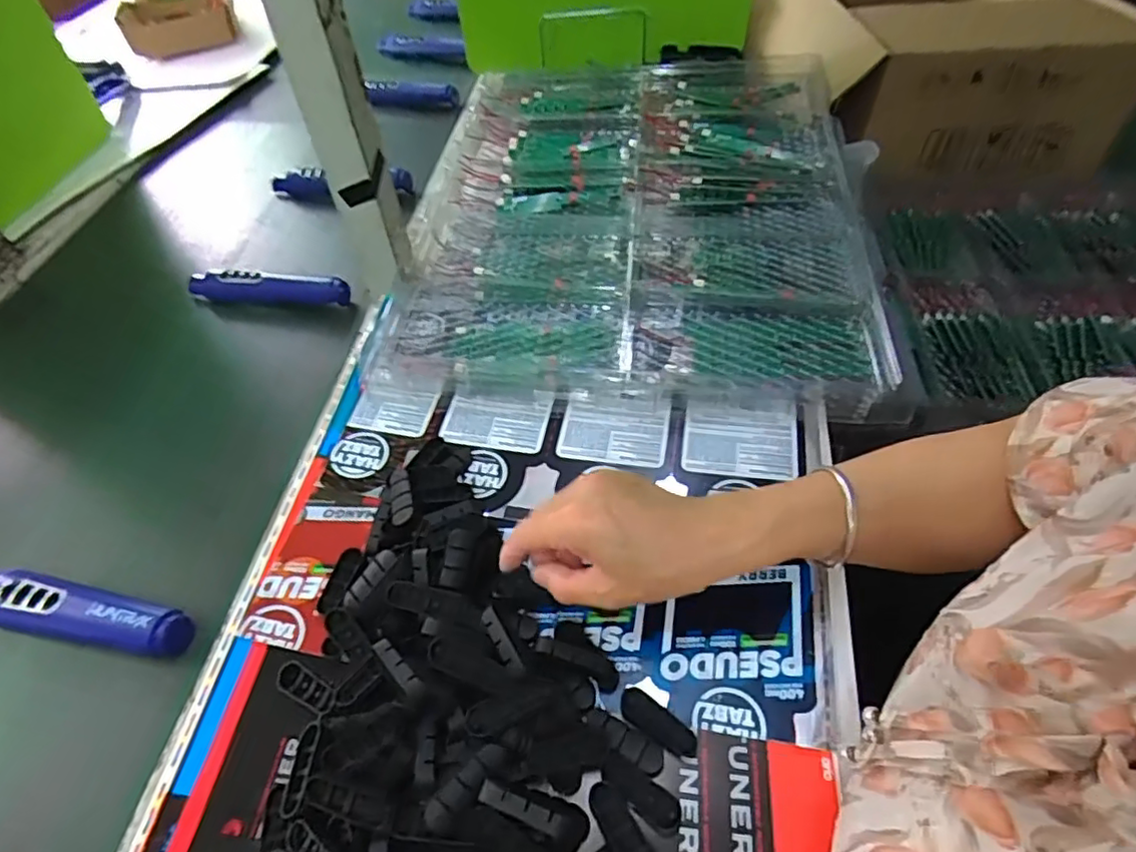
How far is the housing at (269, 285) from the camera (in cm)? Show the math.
Opposite edges: (188, 284), (351, 291)
Actual span ≈ 17.0 cm
Span in the image = √((351 − 188)² + (291 − 284)²) = 163 px
Focal length ≈ 620 px
Depth = focal length × actual span ÷ span in the image = 620 × 17.0 ÷ 163 = 64.7 cm
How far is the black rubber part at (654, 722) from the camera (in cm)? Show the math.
Opposite edges: (621, 695), (696, 752)
Actual span ≈ 5.4 cm
Span in the image = √((696 − 621)² + (752 − 695)²) = 94 px
Depth = focal length × actual span ÷ span in the image = 620 × 5.4 ÷ 94 = 35.6 cm
